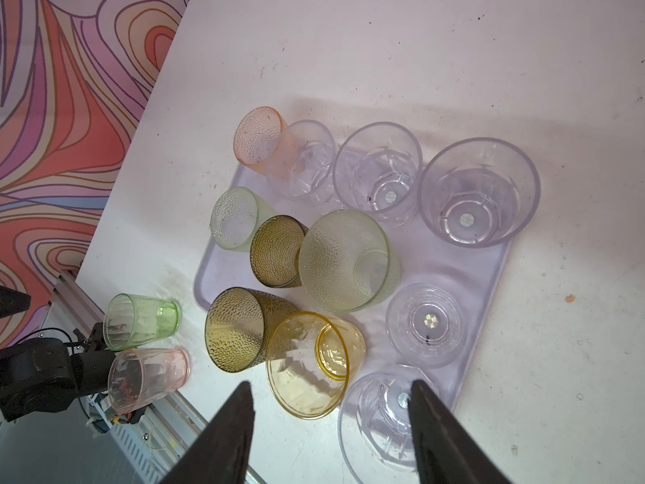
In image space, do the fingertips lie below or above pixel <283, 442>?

Above

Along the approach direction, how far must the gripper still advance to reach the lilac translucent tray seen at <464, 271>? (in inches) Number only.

6.8

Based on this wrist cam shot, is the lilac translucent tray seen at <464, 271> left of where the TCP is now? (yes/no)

No

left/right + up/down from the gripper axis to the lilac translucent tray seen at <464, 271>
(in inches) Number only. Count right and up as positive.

[5.7, -2.5]

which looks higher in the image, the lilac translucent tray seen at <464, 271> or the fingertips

The lilac translucent tray seen at <464, 271>

